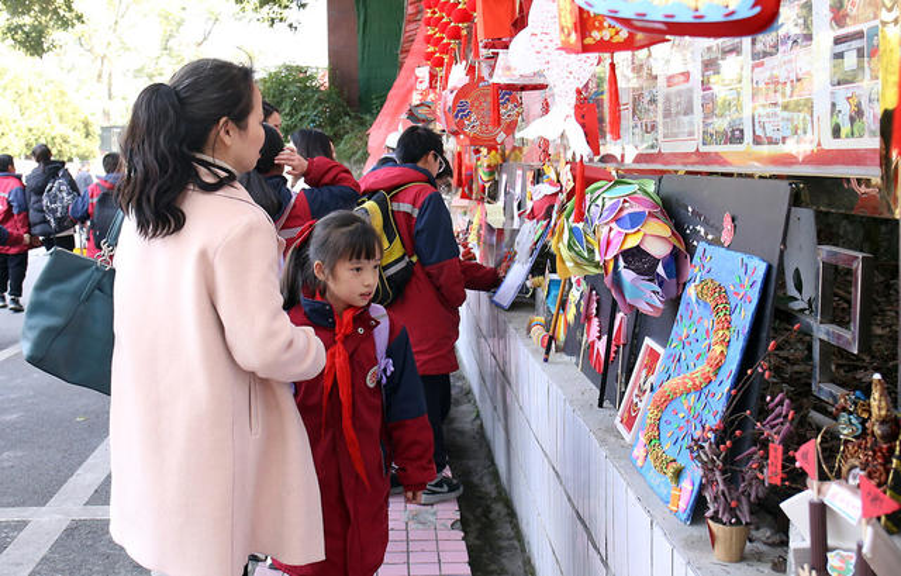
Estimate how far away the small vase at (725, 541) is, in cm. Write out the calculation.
Edge pixels: (727, 525), (727, 563)
Physical size ≈ 7.6 cm
Size in pixels = 563 - 525 = 38 px
Focal length ≈ 880 px
Depth = focal length * physical size / size in pixels = 880 * 7.6 / 38 = 176.0 cm
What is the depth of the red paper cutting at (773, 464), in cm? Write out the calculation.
Edge pixels: (777, 443), (773, 485)
Physical size ≈ 7.5 cm
Size in pixels = sqrt((777 - 773)^2 + (485 - 443)^2) = 42 px
Depth = focal length * physical size / size in pixels = 880 * 7.5 / 42 = 157.1 cm
